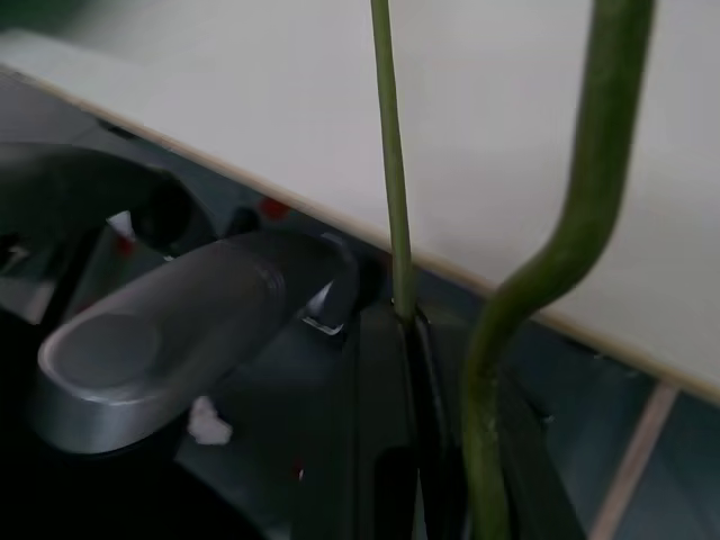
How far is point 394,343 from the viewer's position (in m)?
0.073

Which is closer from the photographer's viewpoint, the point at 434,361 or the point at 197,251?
the point at 434,361

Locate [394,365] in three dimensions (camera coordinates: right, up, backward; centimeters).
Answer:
(0.6, -1.5, -6.9)

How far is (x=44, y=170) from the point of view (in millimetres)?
420

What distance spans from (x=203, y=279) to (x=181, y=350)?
2.22 inches

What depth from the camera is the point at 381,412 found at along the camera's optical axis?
6.1 cm

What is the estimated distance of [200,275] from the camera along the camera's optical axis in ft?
1.009

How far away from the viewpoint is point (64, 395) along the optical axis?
234mm

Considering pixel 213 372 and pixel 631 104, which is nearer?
pixel 631 104

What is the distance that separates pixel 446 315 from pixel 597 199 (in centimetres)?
4.1

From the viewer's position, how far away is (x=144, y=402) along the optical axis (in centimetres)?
24.9

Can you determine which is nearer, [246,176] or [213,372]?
[246,176]

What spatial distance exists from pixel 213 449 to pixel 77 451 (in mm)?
613

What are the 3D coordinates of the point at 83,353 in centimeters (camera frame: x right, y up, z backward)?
(-15.1, -4.7, -24.5)

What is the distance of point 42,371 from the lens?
0.236 metres

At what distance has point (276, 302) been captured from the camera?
344mm

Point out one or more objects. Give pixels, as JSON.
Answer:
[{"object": "thin wire", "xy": [388, 169]}]
